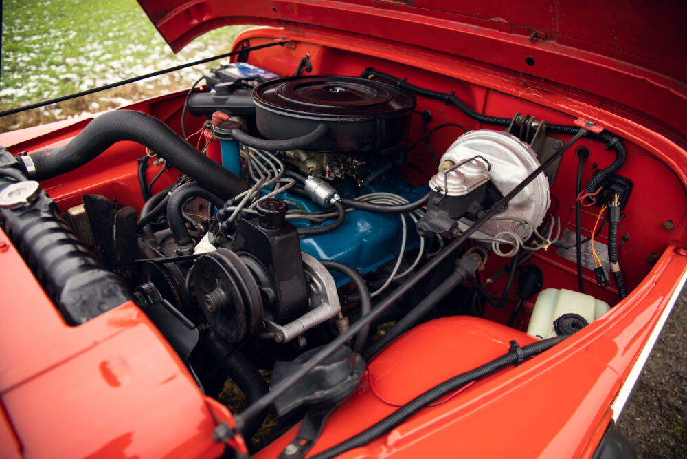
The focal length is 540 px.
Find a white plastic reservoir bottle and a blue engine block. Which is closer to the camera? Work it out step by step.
White plastic reservoir bottle: at (563, 312), depth ≈ 98.8 cm
Blue engine block: at (361, 230), depth ≈ 109.2 cm
Comparison: 98.8 < 109.2
Answer: white plastic reservoir bottle
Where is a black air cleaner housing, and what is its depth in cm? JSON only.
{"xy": [336, 110], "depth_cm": 105.0}
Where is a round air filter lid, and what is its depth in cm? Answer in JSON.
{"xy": [332, 96], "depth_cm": 116.4}
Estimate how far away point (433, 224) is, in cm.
94.9
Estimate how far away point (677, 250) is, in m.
0.969
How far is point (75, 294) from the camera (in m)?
0.724
